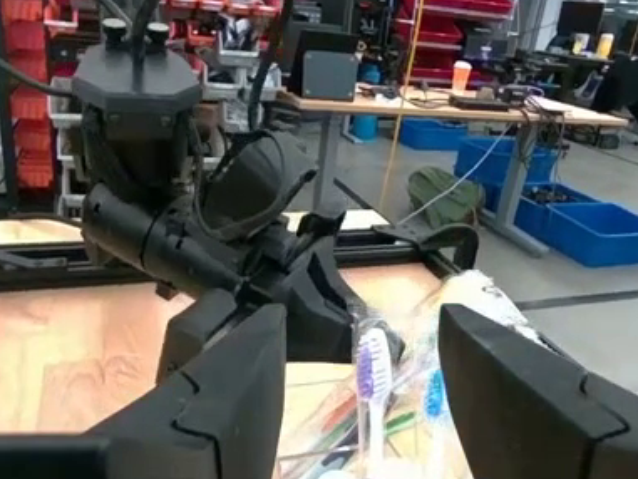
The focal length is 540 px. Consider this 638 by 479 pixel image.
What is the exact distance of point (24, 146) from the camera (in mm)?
2314

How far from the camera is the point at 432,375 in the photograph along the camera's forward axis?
24.3cm

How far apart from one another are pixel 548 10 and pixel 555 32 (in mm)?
339

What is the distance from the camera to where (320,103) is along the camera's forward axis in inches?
83.16

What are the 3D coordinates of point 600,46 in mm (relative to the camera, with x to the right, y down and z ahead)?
(2338, -1612, 4496)

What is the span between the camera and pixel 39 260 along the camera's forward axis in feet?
1.849

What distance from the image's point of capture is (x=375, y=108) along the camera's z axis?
219.0 cm

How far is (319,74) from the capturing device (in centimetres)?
213.3

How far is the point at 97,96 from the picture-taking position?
0.870 ft

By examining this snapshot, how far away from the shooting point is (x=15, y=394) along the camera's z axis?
1.362 ft

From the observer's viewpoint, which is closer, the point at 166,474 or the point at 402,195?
the point at 166,474

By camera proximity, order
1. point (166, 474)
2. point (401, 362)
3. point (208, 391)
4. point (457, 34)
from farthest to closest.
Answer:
point (457, 34) → point (401, 362) → point (208, 391) → point (166, 474)

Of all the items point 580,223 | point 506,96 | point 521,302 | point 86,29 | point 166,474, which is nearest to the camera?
point 166,474

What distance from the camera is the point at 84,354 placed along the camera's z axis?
469 mm

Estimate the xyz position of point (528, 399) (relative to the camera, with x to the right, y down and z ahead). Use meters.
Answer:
(0.027, 0.021, 0.071)

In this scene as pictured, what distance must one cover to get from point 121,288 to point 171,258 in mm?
304

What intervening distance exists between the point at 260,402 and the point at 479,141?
336.3 centimetres

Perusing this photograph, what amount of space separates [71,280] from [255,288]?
35.8cm

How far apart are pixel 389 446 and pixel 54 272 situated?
0.438m

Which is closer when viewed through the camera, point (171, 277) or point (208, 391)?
point (208, 391)

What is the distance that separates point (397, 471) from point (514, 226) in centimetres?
308.6

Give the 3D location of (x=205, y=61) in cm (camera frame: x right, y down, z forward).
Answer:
(-42.7, -66.5, 199.6)

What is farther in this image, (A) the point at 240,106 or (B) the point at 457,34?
(B) the point at 457,34
